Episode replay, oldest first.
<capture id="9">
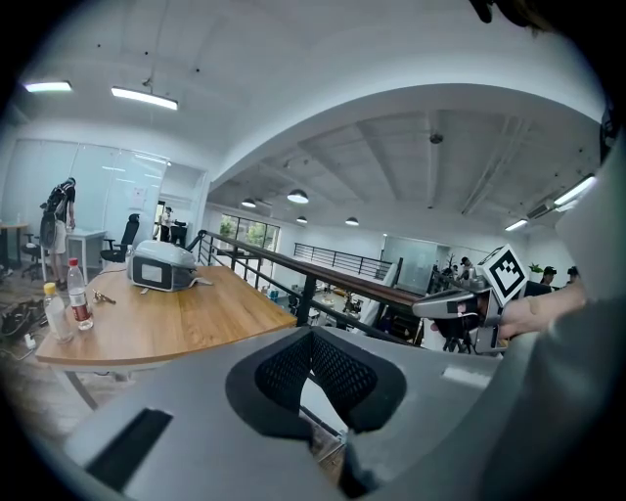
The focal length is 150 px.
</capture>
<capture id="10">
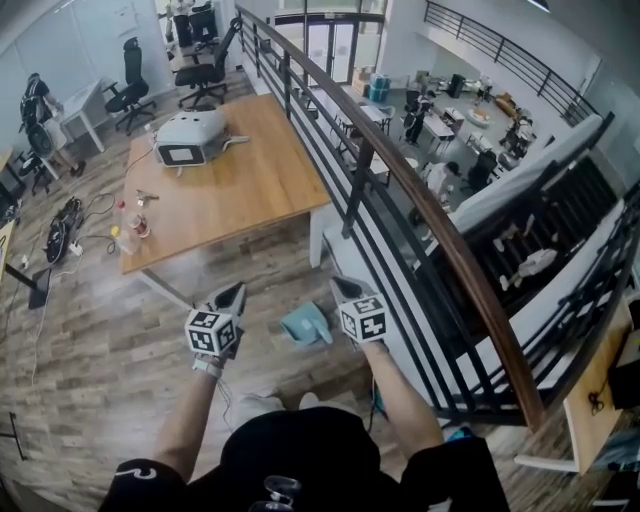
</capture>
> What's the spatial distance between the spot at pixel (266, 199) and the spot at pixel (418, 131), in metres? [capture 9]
5.85 m
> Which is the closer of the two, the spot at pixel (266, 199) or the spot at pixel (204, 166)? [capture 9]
the spot at pixel (204, 166)
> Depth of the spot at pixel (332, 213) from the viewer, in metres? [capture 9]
6.95 m
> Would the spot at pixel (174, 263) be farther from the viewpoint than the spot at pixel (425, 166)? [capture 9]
no
